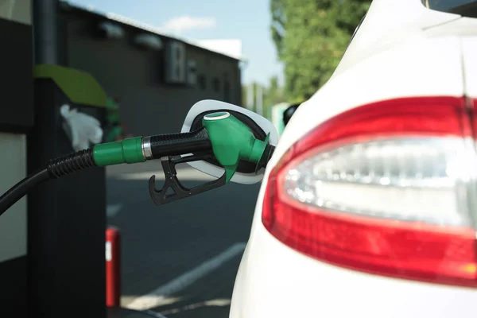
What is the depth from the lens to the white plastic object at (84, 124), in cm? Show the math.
Opposite edges: (65, 103), (87, 148)
True span across the line of sight ≈ 23.8 cm
Apparent span = √((87 − 65)² + (148 − 103)²) = 50 px
Focal length ≈ 590 px
Depth = focal length × true span ÷ apparent span = 590 × 23.8 ÷ 50 = 280.8 cm
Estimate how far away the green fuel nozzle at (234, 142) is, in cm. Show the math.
Opposite edges: (208, 113), (231, 179)
True span across the line of sight ≈ 18.7 cm
Apparent span = √((231 − 208)² + (179 − 113)²) = 70 px
Depth = focal length × true span ÷ apparent span = 590 × 18.7 ÷ 70 = 157.6 cm
